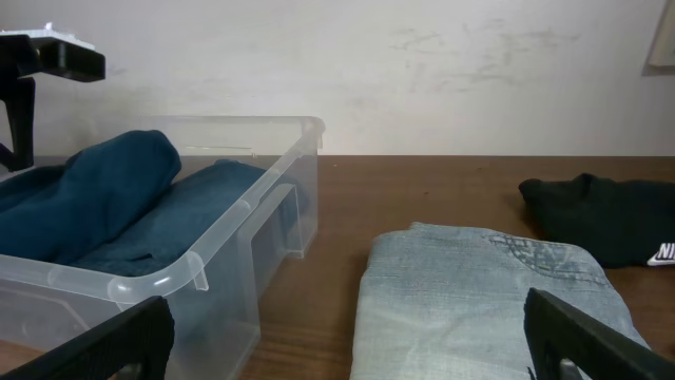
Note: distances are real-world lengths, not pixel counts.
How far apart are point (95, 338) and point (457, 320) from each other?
237mm

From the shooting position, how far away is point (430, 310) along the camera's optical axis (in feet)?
0.849

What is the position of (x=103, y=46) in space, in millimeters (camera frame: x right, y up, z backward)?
(-424, 260, -623)

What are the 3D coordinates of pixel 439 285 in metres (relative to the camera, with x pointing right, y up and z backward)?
(0.083, -0.077, -0.270)

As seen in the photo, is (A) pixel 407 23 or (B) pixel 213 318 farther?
(A) pixel 407 23

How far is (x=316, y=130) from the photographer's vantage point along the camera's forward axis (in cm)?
38.0

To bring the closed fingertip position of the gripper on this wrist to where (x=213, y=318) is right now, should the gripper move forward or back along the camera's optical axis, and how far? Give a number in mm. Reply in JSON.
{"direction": "forward", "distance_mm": 130}

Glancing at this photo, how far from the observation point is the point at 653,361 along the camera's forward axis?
6.0 cm

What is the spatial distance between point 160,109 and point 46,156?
13.35 inches

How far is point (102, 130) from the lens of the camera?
70.8cm

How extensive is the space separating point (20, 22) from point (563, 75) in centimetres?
94.7

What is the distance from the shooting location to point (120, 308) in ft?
0.593

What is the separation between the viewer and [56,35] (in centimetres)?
30.2

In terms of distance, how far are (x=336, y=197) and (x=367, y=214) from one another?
0.065 meters

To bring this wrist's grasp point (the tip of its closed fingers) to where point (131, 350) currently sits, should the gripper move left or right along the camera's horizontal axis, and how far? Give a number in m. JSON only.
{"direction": "left", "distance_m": 0.046}

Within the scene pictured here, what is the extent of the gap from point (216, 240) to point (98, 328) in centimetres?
13.4

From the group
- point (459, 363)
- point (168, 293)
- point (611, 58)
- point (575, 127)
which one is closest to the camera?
point (168, 293)

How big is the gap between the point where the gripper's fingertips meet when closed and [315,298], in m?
0.254

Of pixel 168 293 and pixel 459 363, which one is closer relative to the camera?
pixel 168 293

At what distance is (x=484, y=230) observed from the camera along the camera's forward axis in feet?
0.985

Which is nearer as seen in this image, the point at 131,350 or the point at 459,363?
the point at 131,350

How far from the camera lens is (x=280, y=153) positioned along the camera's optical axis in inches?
16.50

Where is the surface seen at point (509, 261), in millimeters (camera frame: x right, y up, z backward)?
(142, -59, -275)

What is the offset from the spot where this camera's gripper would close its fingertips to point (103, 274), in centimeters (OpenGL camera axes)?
(-12.7, -1.3, -9.2)

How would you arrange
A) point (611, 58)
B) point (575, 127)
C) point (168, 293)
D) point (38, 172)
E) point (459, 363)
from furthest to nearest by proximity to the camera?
point (575, 127), point (611, 58), point (38, 172), point (459, 363), point (168, 293)

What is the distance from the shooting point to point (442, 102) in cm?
56.8

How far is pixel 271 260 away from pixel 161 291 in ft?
0.553
